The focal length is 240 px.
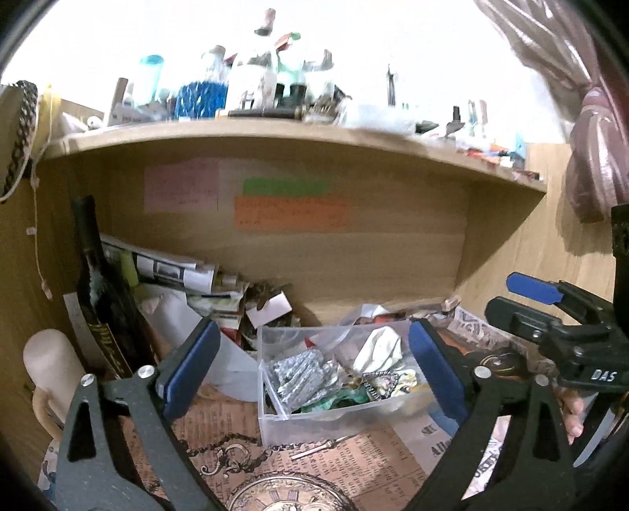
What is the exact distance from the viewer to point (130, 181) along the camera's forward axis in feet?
1.091

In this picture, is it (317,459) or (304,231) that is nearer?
(317,459)

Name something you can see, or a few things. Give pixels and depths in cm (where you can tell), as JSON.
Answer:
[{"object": "wooden shelf", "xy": [299, 134], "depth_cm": 18.5}, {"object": "pale cylinder", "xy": [51, 362]}, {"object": "clear plastic box", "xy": [275, 427]}, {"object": "white cloth", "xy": [379, 348], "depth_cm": 33.8}, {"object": "pink curtain", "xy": [590, 118]}, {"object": "dark wine bottle", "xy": [98, 291]}]

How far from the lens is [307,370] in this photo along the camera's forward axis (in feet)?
0.784

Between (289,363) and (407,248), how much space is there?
0.360 meters

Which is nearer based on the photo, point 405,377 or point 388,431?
point 388,431

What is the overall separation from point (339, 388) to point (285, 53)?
45.8 cm

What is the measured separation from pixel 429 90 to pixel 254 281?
0.558 meters

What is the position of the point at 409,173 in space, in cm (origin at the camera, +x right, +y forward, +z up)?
(19.0, 44.1, 16.3)

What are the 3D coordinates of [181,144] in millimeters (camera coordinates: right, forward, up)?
(-142, 209, 116)

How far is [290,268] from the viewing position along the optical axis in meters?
0.453

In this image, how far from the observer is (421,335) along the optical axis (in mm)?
96

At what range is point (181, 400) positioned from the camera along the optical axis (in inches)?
2.46

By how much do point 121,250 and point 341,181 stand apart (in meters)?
0.373

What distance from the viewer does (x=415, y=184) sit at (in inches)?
17.77

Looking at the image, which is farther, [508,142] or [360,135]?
[508,142]

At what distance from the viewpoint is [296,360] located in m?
0.252

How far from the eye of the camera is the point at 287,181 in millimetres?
404
